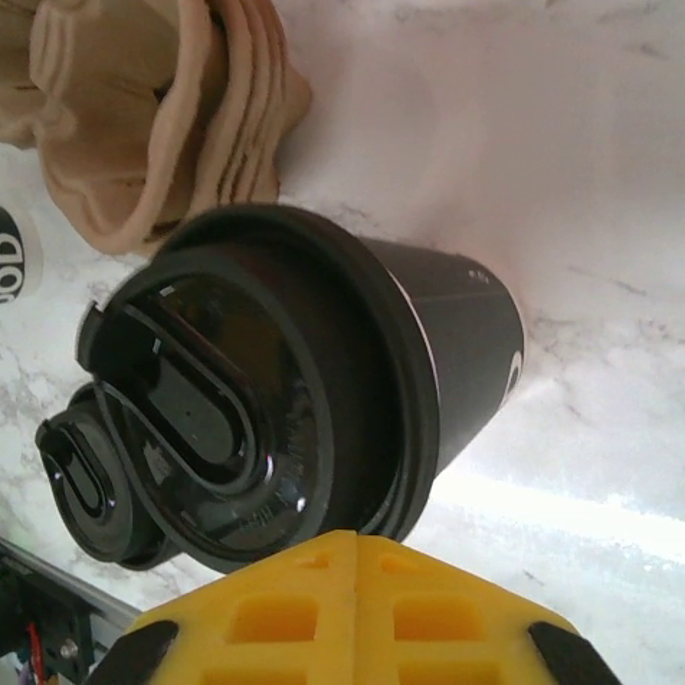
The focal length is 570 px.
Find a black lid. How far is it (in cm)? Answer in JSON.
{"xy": [101, 511], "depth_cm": 24.3}
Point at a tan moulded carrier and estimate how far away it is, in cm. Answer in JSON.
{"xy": [197, 102], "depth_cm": 17.1}
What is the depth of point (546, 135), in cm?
18.6
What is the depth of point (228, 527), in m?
0.123
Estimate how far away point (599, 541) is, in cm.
19.7
